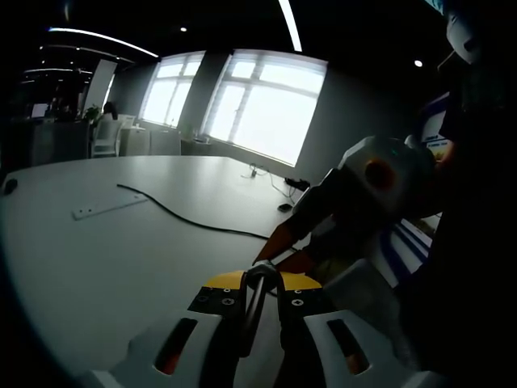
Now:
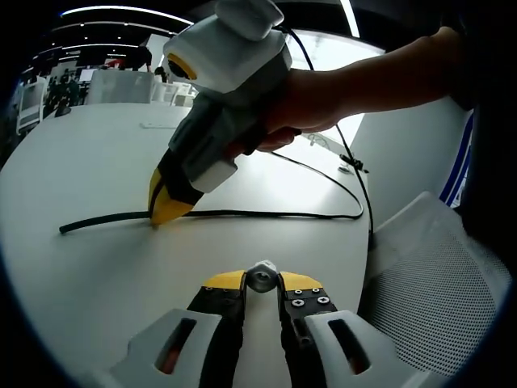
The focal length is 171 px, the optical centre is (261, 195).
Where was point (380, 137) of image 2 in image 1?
[325, 151]
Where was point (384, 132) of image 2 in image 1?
[330, 145]
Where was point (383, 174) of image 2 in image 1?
hidden
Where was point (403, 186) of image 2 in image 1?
hidden
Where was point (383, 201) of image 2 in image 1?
hidden
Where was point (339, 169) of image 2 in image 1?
[280, 207]
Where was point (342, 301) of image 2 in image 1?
out of view
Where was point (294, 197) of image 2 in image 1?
hidden
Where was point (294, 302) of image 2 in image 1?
on the gripper
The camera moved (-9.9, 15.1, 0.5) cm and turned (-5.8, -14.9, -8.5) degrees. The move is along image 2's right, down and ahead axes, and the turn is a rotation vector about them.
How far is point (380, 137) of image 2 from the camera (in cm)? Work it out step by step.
Match in image 1: (325, 151)
Lens distortion: too large to triangulate
Depth by eye ~ 182.1 cm
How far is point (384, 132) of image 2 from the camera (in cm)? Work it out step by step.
Match in image 1: (330, 145)
Lens distortion: too large to triangulate
Depth by eye ~ 175.8 cm
